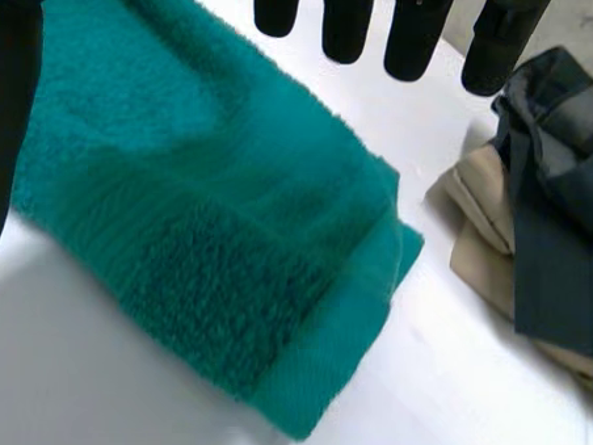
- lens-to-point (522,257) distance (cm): 26.0
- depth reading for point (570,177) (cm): 25.0
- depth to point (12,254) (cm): 14.9
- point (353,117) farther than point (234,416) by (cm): 18.8
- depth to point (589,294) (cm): 25.0
